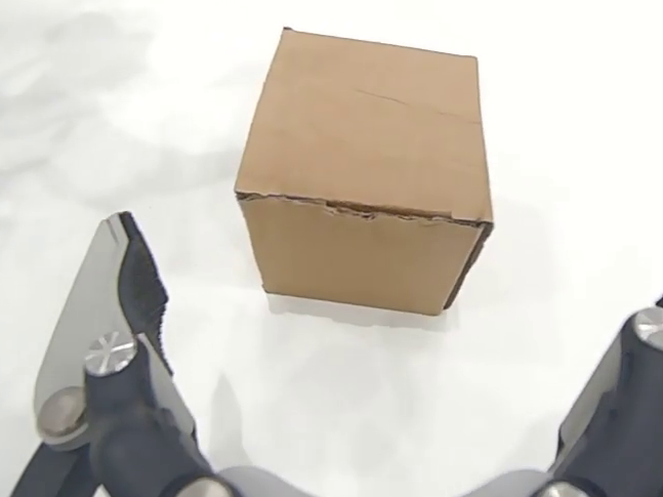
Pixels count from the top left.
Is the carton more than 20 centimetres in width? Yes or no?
no
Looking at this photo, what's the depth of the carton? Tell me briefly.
16.4 centimetres.
